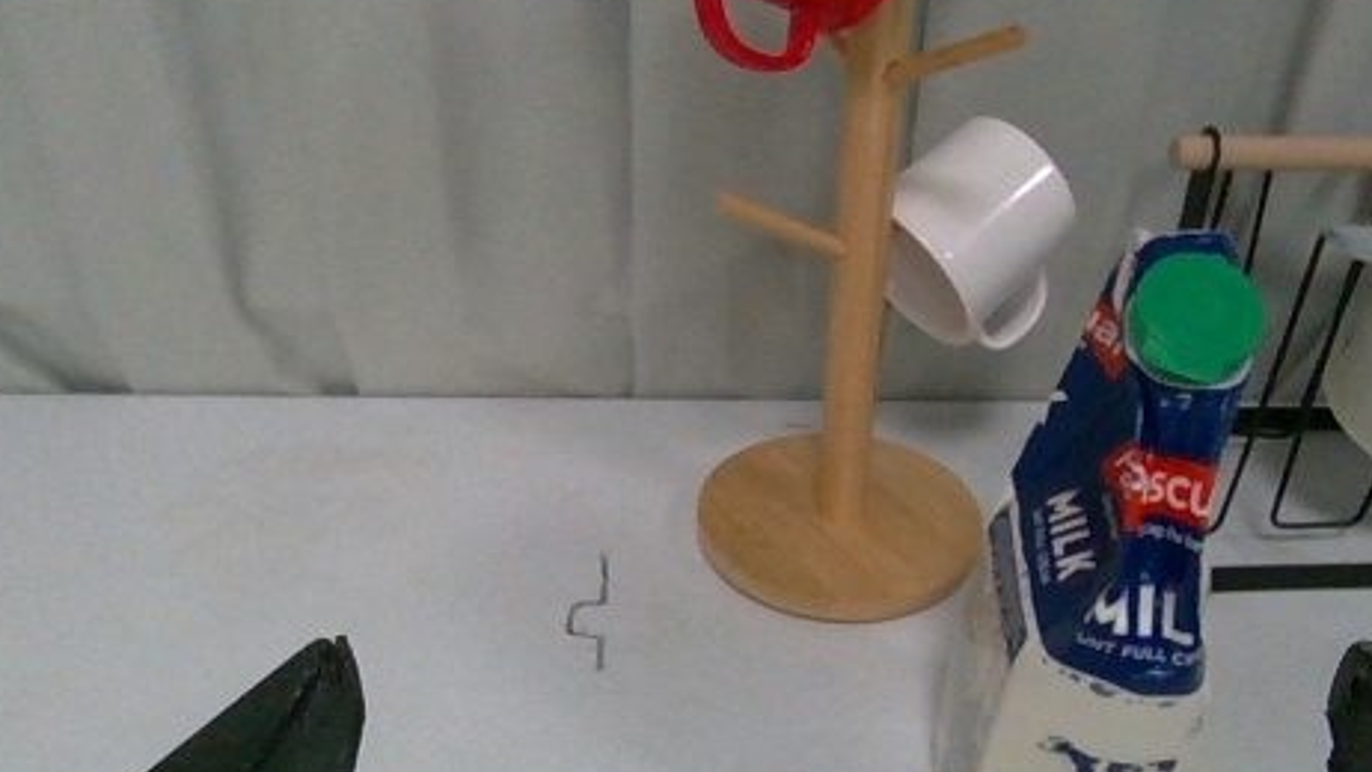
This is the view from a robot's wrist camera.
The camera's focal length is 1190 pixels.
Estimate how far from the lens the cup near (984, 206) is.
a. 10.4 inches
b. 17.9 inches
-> b. 17.9 inches
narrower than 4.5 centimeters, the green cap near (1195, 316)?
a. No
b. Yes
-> b. Yes
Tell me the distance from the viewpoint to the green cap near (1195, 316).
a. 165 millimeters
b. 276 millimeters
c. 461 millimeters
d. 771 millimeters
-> b. 276 millimeters
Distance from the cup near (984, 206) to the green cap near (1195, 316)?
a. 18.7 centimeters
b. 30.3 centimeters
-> a. 18.7 centimeters
